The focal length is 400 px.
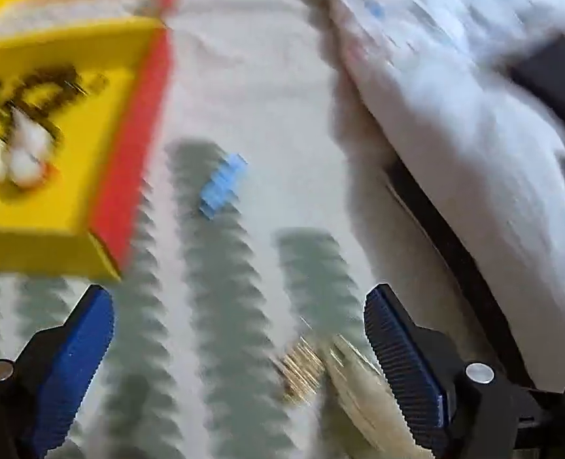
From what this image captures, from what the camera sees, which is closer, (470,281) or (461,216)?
(461,216)

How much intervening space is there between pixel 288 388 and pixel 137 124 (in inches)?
8.19

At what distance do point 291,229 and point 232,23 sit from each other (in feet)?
0.93

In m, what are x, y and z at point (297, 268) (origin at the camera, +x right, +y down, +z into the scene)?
(0.010, 0.026, 0.275)

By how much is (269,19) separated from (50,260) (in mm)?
368

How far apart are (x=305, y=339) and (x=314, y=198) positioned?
113mm

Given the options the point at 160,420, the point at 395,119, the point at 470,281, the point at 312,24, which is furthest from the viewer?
the point at 312,24

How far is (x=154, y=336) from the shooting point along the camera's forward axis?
241 millimetres

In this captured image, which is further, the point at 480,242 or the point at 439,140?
the point at 439,140

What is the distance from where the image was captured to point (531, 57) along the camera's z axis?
0.27m

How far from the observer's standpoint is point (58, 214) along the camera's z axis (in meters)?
0.28

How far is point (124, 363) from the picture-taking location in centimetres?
23.2

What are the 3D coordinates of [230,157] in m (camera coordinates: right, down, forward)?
(-0.041, -0.057, 0.313)

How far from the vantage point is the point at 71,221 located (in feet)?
0.90

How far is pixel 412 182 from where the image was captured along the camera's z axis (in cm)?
32.9

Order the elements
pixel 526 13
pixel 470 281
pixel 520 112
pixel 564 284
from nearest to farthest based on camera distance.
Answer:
pixel 564 284
pixel 520 112
pixel 470 281
pixel 526 13

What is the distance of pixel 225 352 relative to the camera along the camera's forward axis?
0.789 ft

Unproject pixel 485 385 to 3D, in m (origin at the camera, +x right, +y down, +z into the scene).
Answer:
(0.043, 0.033, 0.073)

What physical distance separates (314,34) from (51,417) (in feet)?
1.48

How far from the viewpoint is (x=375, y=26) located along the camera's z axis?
36.3cm

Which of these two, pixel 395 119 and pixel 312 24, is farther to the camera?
pixel 312 24

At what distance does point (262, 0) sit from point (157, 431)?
1.563 ft

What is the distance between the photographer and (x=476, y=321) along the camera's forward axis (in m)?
0.28
